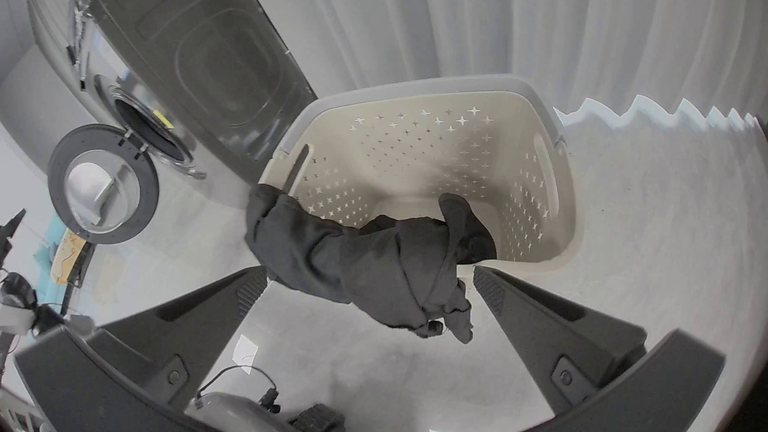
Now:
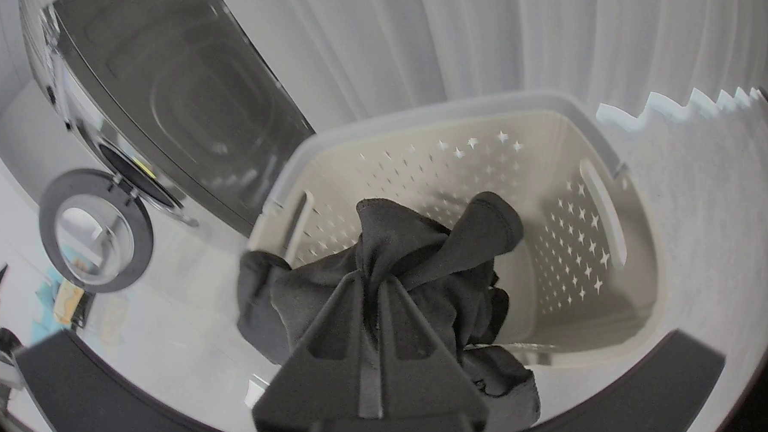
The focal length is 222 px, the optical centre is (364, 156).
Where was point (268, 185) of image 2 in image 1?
[268, 145]
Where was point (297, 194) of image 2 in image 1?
[301, 145]
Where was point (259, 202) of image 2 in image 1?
[260, 157]
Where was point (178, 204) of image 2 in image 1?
[188, 156]
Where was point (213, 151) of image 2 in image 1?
[227, 108]
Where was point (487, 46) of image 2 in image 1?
[481, 33]
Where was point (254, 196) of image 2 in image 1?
[257, 153]
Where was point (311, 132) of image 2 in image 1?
[314, 98]
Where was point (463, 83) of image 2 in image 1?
[456, 64]
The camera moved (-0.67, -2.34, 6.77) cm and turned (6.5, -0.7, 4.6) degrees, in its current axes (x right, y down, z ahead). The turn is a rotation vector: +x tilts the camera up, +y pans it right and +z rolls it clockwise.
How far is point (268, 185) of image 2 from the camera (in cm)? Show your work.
Same point in image 1: (268, 145)
Lens distortion: small
Without the rotation = (268, 145) rotated by (-6.5, 0.7, -4.6) degrees = (271, 178)
Disparity in y = 178 - 185 = -7 px, too small to triangulate
Estimated depth: about 53.5 cm
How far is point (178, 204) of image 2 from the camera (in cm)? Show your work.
Same point in image 1: (188, 156)
Lens distortion: too large to triangulate
Estimated depth: about 46.7 cm
